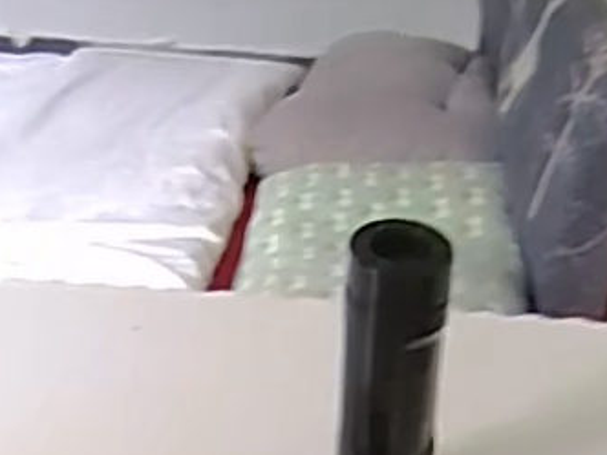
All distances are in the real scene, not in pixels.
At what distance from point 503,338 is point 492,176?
2.389 feet

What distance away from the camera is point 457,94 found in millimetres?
2133

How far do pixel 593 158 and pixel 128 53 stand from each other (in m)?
1.49

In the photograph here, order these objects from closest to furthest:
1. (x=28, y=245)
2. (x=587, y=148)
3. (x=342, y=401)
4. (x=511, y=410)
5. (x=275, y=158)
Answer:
(x=342, y=401) < (x=511, y=410) < (x=587, y=148) < (x=28, y=245) < (x=275, y=158)

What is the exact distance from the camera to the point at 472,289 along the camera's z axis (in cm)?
141.7

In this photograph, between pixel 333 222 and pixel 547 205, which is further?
pixel 333 222

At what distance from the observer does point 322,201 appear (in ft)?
5.74

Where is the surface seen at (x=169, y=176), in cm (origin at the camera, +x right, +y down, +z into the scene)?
(-22.0, -8.4, 185.6)

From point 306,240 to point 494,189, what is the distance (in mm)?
289

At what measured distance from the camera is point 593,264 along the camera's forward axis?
1373 mm

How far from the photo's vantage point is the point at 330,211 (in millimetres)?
1737

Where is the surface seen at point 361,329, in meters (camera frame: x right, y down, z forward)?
(0.036, 0.063, 0.698)

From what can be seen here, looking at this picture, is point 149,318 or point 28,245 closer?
point 149,318

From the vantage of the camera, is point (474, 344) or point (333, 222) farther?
point (333, 222)

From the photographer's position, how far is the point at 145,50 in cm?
256.0

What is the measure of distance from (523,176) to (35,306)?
2.439 feet

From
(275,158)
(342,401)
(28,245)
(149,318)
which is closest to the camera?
(342,401)

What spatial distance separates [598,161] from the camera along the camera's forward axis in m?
1.30

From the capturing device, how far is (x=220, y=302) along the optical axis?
1.04 m

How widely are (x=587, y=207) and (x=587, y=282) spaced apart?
8.9 cm

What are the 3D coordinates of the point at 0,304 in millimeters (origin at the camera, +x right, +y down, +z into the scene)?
(-277, 70, 1039)

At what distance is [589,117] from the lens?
1.33 m

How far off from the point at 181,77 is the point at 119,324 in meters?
1.48
